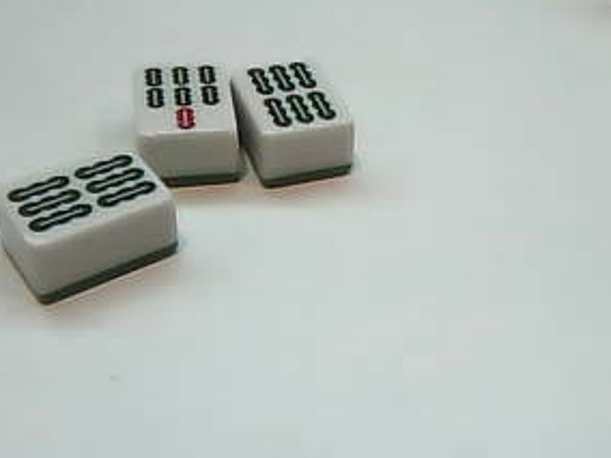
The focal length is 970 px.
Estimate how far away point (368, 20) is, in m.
0.423
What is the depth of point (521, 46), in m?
0.415
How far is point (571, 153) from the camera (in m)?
0.355
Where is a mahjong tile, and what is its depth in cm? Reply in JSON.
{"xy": [82, 224], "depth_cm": 27.2}
